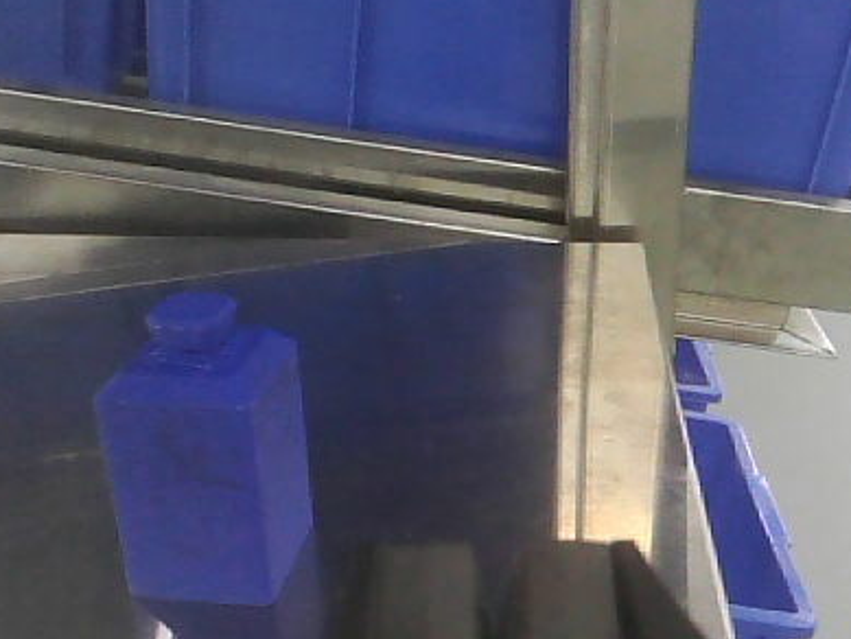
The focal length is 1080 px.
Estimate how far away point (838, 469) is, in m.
1.698
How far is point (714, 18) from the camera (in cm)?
61.8
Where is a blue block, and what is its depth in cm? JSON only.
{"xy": [200, 414], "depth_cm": 29.3}
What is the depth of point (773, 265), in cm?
65.0
